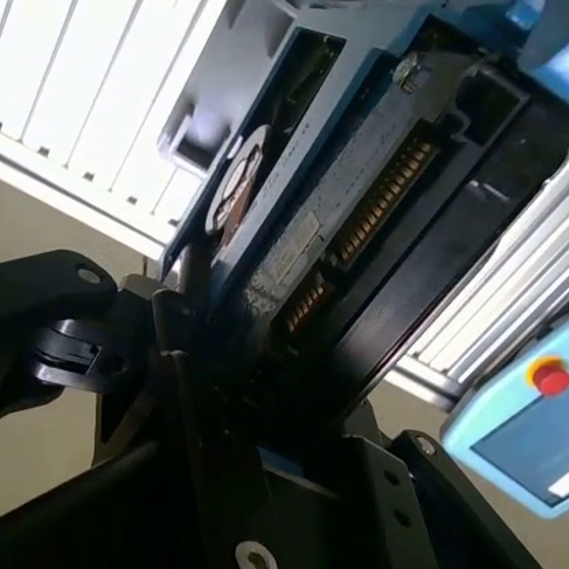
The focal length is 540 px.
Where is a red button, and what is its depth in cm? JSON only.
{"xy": [551, 379], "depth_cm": 48.6}
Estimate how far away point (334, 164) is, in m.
0.11
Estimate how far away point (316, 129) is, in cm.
11.8
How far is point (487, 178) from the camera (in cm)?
8.9
